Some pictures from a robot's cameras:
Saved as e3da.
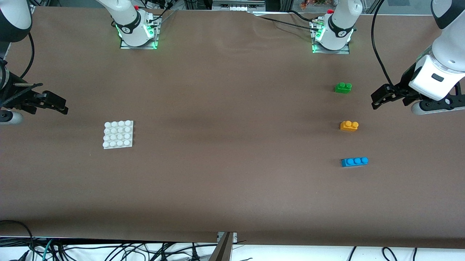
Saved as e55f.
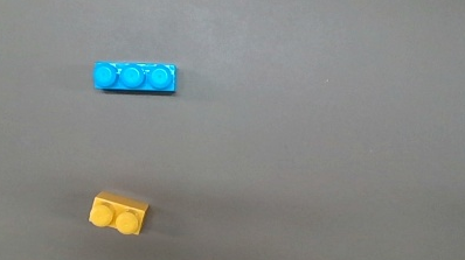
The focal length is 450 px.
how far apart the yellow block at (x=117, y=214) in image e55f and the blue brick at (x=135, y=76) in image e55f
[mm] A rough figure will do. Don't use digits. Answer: one hundred sixty-three millimetres
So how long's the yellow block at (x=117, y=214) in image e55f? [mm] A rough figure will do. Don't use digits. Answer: sixty-six millimetres
